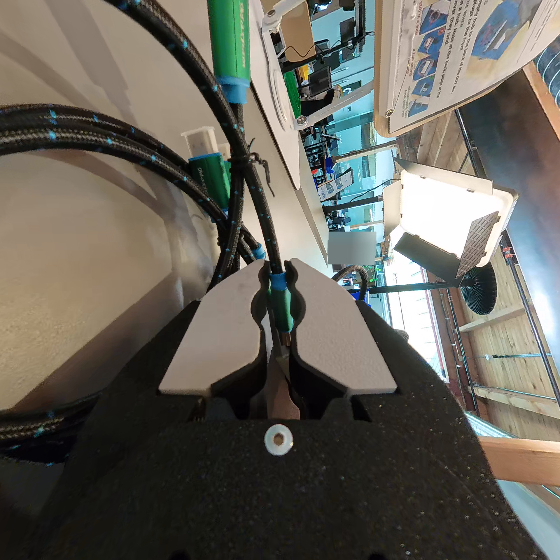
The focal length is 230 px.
Which has more distance from the camera: the spot at pixel (9,489) or the spot at pixel (446,68)?
A: the spot at pixel (9,489)
B: the spot at pixel (446,68)
Answer:
B
Next, the distance between the spot at pixel (9,489) and the spot at pixel (446,68).
A: 56.4 centimeters
B: 116.9 centimeters
Answer:
A
Between the spot at pixel (339,396) and the spot at pixel (292,390), what's the distance?
A: 5.1 centimeters
B: 10.6 centimeters
C: 7.4 centimeters
Answer:
B
How far is the spot at pixel (329,274) from me, looking through this camera?
A: 134.1 centimeters
B: 72.8 centimeters
Answer:
B
Is the spot at pixel (347,25) or the spot at pixel (508,100) the nearer one?
A: the spot at pixel (347,25)
B: the spot at pixel (508,100)
Answer:
A
Please determine how far apart the spot at pixel (329,274) and the spot at pixel (508,100) are.
A: 335.8 centimeters
B: 170.1 centimeters
Answer:
A
